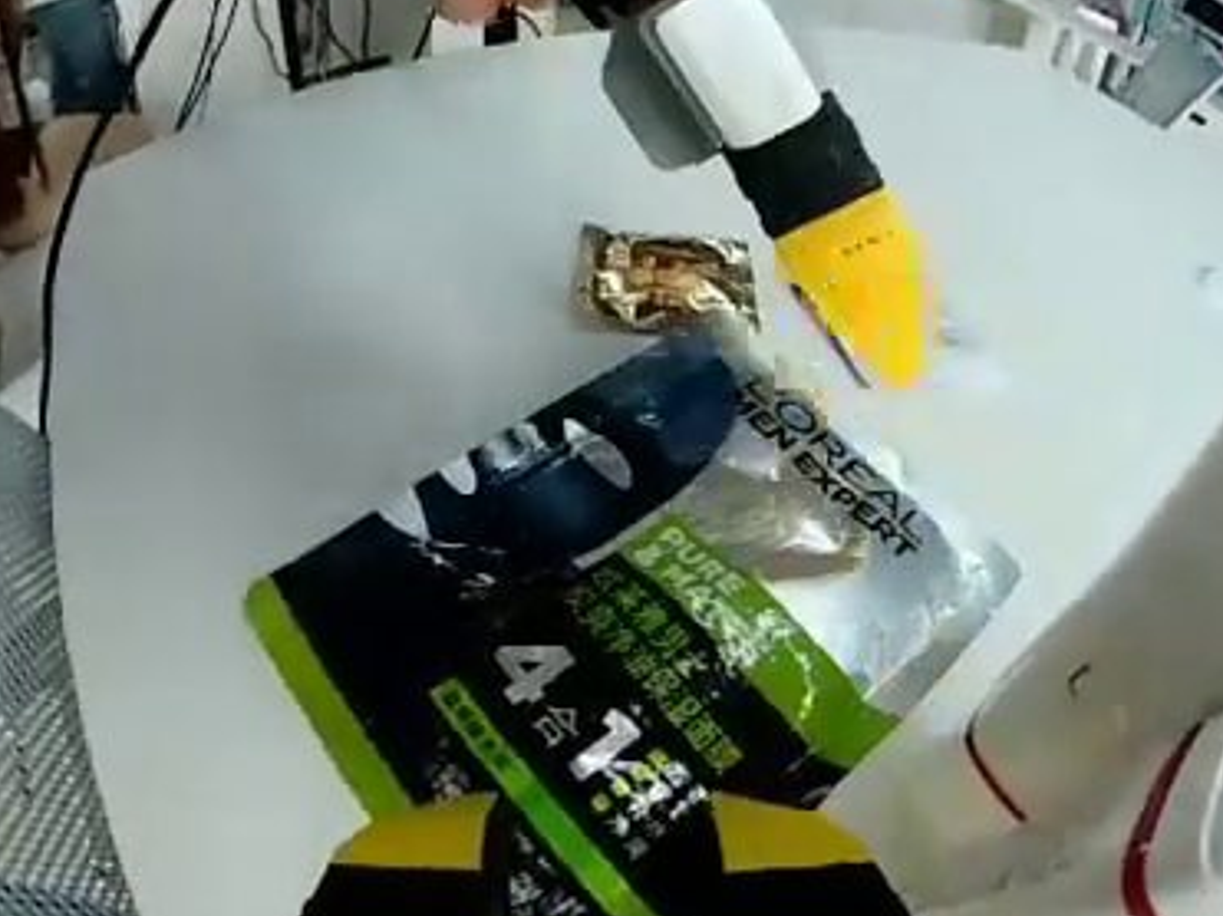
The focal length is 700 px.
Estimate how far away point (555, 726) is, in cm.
11.6
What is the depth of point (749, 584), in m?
0.133
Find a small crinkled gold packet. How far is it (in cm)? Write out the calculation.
Pixel: (641, 281)
Endpoints: (580, 274), (757, 293)
Size in pixels = √((757 - 580)² + (293 - 274)²) = 178 px
Real size ≈ 6.2 cm
Distance from the camera = focal length · real size / size in pixels = 700 · 6.2 / 178 = 24.4 cm
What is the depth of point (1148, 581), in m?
0.068
